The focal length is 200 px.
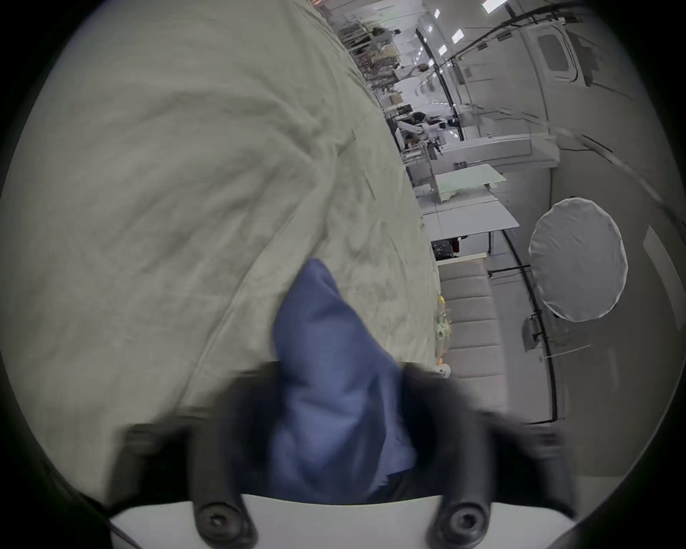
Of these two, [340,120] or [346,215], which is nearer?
[346,215]

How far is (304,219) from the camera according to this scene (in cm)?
13.3

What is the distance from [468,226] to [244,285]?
3284mm

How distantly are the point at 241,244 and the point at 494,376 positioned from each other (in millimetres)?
1124

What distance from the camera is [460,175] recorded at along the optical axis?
3.55m

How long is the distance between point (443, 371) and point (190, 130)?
956 millimetres

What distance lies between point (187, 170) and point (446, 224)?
3.45 meters

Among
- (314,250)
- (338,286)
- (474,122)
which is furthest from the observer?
(474,122)

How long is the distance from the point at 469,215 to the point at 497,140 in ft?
12.14

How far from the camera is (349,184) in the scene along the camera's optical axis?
207 millimetres

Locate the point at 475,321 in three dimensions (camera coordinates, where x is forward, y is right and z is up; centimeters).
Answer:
(95.5, 73.3, -25.8)

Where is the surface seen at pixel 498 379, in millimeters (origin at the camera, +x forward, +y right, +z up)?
(707, 748, -500)

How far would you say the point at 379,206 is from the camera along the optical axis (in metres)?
0.29

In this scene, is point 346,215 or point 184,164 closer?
point 184,164

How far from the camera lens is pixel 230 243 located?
84mm

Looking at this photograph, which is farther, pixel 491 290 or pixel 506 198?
pixel 506 198

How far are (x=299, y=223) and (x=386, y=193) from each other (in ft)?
0.88

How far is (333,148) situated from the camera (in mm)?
184

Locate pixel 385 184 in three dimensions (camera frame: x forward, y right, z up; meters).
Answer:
(0.363, 0.082, 0.176)

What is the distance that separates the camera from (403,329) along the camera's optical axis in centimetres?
31.2

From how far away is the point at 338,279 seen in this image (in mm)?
159

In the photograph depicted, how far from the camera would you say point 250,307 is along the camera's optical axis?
0.09m

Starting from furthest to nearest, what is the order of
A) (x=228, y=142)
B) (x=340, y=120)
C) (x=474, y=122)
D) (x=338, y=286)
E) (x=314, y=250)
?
(x=474, y=122) > (x=340, y=120) > (x=338, y=286) > (x=314, y=250) > (x=228, y=142)
